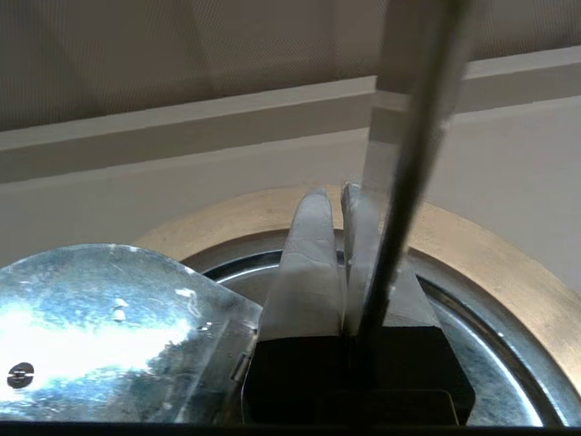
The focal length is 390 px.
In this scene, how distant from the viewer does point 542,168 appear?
0.228 m

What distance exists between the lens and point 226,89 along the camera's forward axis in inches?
9.54

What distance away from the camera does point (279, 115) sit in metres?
0.236

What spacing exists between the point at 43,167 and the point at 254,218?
0.140 metres

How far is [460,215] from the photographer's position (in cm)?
20.8

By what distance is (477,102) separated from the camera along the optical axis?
0.247 meters

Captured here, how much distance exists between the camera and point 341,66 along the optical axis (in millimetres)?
237

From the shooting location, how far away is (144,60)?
21.9cm

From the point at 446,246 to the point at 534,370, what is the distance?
0.218 feet

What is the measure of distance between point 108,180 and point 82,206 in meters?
0.022

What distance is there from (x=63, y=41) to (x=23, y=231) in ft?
0.366

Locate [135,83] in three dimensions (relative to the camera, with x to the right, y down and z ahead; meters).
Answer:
(-0.090, -0.078, 0.230)

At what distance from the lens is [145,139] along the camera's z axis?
0.783 ft

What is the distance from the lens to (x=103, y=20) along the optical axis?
0.645 feet

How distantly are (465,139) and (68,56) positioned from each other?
23.2 centimetres

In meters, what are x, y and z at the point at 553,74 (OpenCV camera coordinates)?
(0.162, -0.089, 0.237)

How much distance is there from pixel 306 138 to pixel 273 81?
40mm

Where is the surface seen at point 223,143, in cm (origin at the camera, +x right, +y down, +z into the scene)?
(-4.2, -4.7, 24.7)
